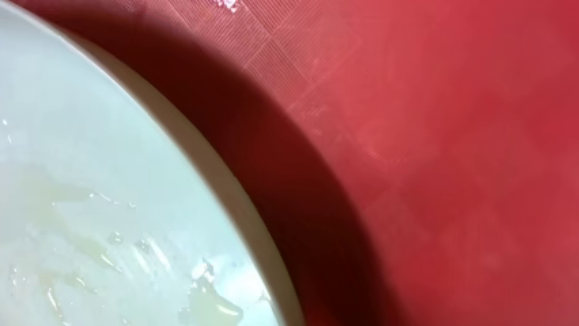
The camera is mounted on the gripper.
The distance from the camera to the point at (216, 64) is 0.095 meters.
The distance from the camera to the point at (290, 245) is 0.099 meters.
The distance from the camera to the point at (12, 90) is 0.113 meters.
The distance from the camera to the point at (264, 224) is 0.098 meters.
